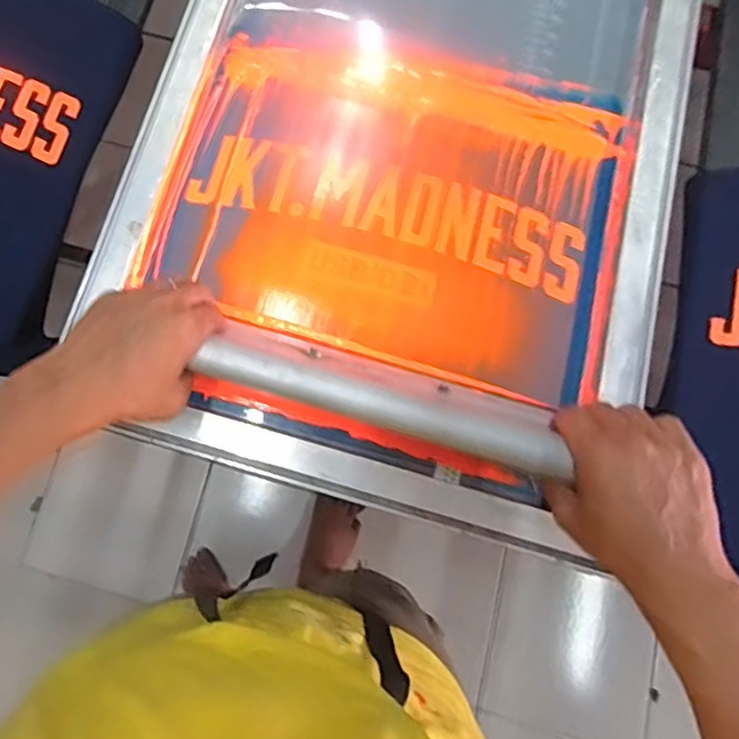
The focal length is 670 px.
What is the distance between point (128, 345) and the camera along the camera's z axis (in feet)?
1.34

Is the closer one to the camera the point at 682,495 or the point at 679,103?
the point at 682,495

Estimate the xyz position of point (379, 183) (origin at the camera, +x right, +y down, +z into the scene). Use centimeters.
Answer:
(0.8, -17.1, 59.5)

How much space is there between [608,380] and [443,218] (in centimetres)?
19.0

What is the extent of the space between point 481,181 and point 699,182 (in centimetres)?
19.7

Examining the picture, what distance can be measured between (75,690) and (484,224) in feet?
1.52

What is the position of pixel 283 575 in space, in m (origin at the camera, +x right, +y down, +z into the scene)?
(-0.167, 0.372, 1.291)

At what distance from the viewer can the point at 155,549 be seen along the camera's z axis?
4.149 feet

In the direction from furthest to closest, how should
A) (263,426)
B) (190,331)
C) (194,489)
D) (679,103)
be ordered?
(194,489) → (679,103) → (263,426) → (190,331)

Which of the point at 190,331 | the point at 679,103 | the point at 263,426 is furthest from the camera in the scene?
the point at 679,103

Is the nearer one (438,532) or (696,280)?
(696,280)

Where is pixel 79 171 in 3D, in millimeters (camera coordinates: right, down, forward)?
(-272, -186, 579)

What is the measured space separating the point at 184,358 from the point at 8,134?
1.062 ft

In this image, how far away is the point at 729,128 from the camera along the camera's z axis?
0.65 meters

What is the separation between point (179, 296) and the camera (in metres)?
0.45

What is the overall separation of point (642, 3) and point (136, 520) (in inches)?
44.87

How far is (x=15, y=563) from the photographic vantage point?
4.085 feet

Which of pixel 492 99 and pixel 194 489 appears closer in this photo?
pixel 492 99

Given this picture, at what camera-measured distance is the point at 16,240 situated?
0.56m

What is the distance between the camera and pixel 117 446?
4.216ft

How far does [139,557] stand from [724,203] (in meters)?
1.10

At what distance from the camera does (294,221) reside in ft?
1.93

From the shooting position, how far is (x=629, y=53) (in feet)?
2.10
